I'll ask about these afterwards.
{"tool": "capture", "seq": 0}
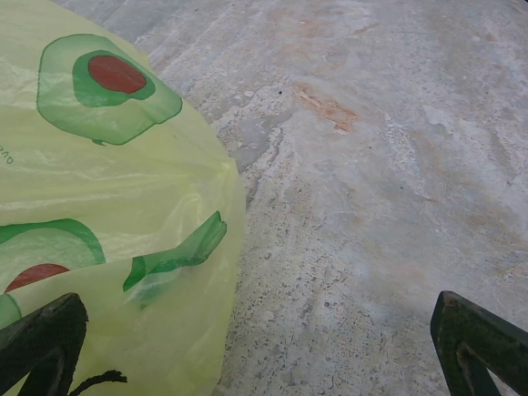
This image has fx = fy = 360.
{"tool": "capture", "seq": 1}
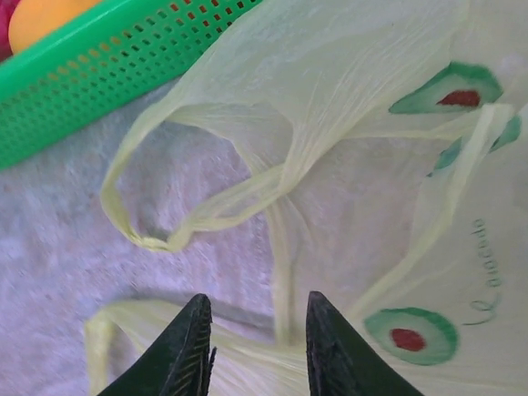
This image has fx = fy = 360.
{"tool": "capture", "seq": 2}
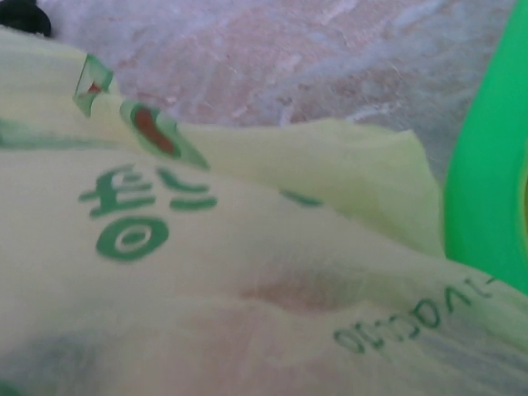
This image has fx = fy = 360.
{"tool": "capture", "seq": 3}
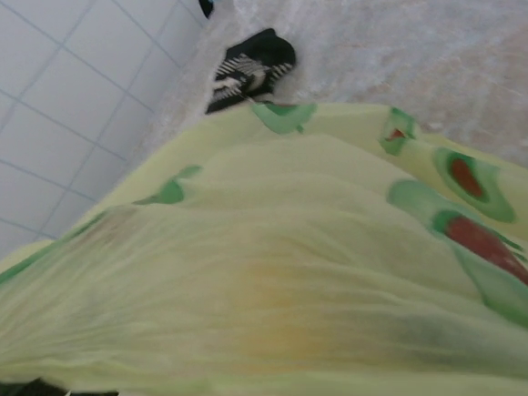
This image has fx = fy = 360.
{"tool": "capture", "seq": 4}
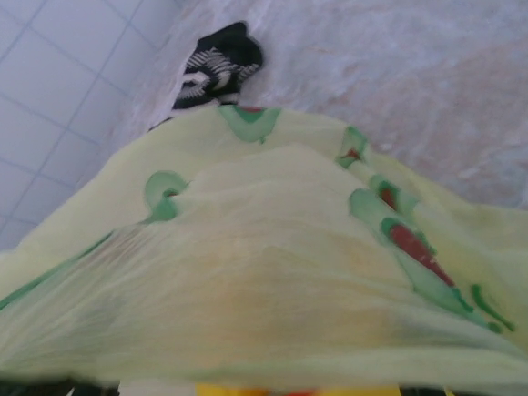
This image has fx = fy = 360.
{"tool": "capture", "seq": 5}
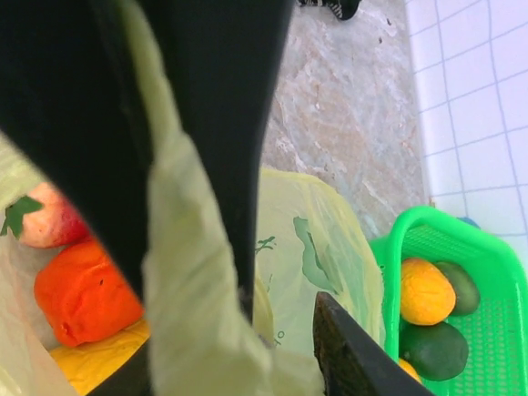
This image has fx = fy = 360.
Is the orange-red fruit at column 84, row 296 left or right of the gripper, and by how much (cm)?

left: 10.7 cm

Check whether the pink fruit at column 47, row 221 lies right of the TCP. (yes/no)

no

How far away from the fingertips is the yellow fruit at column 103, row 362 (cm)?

19.7 cm

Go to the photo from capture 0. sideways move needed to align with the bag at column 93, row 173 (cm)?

left: 5.5 cm

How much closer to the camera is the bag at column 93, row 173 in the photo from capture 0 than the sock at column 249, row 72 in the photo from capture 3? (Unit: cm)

25.0 cm

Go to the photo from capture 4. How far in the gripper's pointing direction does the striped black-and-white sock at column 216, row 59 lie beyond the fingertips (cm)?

32.0 cm

